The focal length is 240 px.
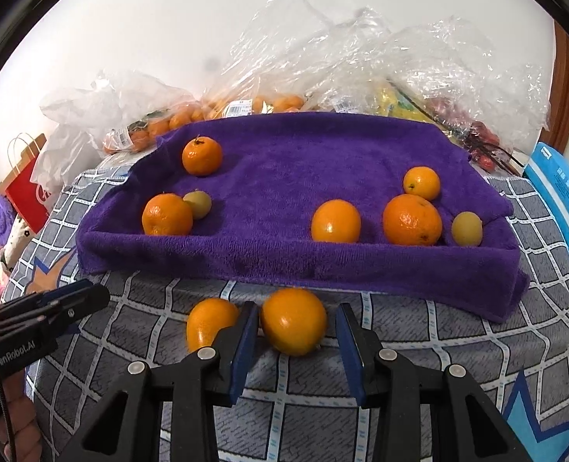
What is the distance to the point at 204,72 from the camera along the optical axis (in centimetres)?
35.8

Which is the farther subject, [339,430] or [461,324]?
[461,324]

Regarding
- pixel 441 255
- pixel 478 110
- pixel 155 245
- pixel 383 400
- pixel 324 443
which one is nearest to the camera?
pixel 383 400

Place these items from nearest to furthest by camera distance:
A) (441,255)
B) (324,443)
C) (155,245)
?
(324,443), (441,255), (155,245)

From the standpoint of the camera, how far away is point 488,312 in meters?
0.104

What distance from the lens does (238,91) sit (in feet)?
1.068

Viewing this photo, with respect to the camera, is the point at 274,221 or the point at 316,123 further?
the point at 316,123

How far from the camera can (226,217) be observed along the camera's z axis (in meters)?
0.193

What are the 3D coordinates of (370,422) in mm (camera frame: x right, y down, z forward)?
(41, 93, 83)

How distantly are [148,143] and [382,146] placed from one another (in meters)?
0.371

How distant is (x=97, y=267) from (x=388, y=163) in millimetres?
300

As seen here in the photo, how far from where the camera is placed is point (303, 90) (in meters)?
0.319

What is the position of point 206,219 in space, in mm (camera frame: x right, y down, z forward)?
(-66, -10, 193)

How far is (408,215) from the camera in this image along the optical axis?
0.136 metres

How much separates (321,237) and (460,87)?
0.290m

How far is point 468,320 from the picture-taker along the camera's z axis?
10.9cm

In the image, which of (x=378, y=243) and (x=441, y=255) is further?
(x=378, y=243)

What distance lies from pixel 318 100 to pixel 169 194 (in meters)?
0.243

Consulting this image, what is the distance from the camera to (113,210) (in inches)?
6.89

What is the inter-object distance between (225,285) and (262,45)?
1.132ft

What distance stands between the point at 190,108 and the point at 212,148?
229mm

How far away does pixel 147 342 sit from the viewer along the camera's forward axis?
123mm

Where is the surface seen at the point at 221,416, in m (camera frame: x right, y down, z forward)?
(-0.034, 0.094, 0.092)
